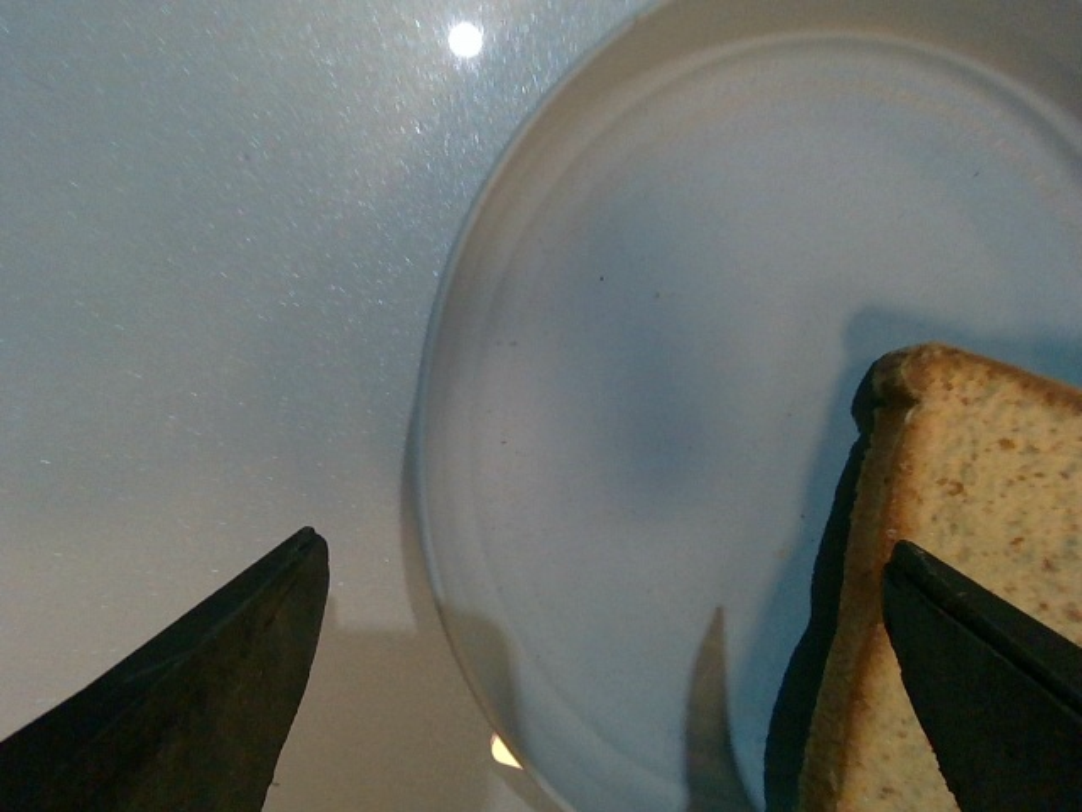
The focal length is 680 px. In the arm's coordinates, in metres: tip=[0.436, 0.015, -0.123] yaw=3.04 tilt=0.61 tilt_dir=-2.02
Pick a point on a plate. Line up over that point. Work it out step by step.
Plate: at (677, 339)
Where the gripper would land: (535, 526)
Gap right in the picture ≈ 0.029 m
Gap up in the picture ≈ 0.040 m
Picture right, in the arm's axes = (cos(yaw), sin(yaw)) = (cos(3.04), sin(3.04)) = (-0.995, 0.101)
Picture up, in the arm's axes = (-sin(yaw), cos(yaw)) = (-0.101, -0.995)
Move = gap right × picture right + gap up × picture up = 0.029 × (-0.995, 0.101) + 0.040 × (-0.101, -0.995) = (-0.033, -0.037) m
Goal = tip + move = (0.436, 0.015) + (-0.033, -0.037) = (0.403, -0.022) m
Distance to move = √((-0.033)² + (-0.037)²) = 0.050 m
Lined up to begin with (within 0.02 m)? 0.050 ≥ 0.02, so no
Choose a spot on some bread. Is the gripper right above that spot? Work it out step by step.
Bread: at (964, 491)
Where the gripper would land: (535, 526)
Gap right in the picture ≈ 0.079 m
Gap up in the picture ≈ 0.009 m
Picture right, in the arm's axes = (cos(yaw), sin(yaw)) = (cos(3.04), sin(3.04)) = (-0.995, 0.101)
Picture up, in the arm's axes = (-sin(yaw), cos(yaw)) = (-0.101, -0.995)
Move = gap right × picture right + gap up × picture up = 0.079 × (-0.995, 0.101) + 0.009 × (-0.101, -0.995) = (-0.080, -0.001) m
Goal = tip + move = (0.436, 0.015) + (-0.080, -0.001) = (0.356, 0.014) m
Distance to move = √((-0.080)² + (-0.001)²) = 0.080 m
Lined up (within 0.02 m)? 0.080 ≥ 0.02, so no
